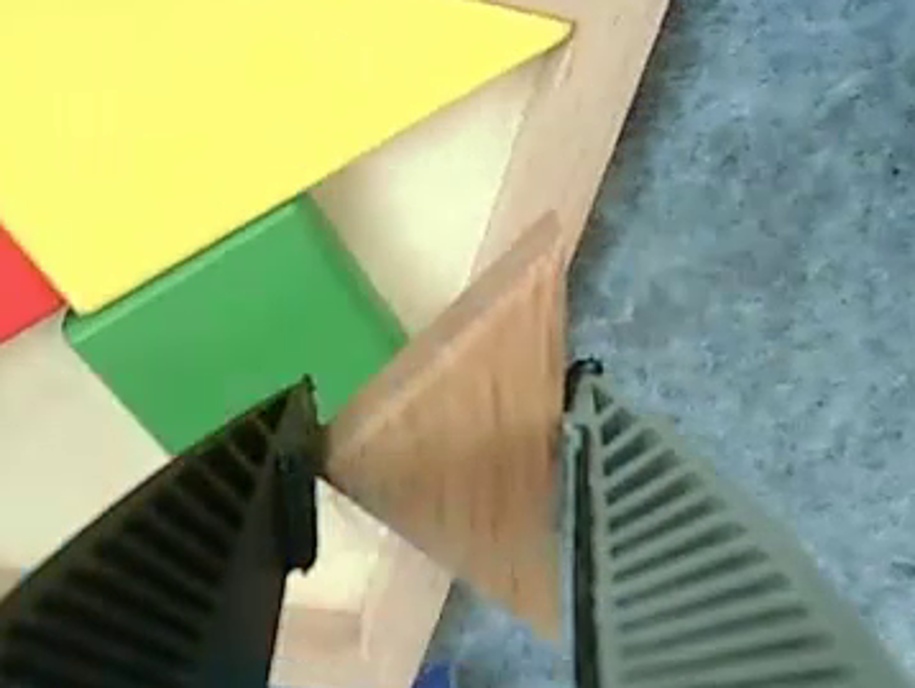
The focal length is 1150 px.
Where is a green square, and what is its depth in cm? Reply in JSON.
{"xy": [241, 320], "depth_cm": 14.6}
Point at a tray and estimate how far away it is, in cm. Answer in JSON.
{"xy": [604, 72], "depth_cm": 13.4}
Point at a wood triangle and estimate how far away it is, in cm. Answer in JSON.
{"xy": [474, 469], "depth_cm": 12.1}
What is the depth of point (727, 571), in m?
0.094
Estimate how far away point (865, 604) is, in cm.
19.3
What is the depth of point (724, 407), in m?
0.170
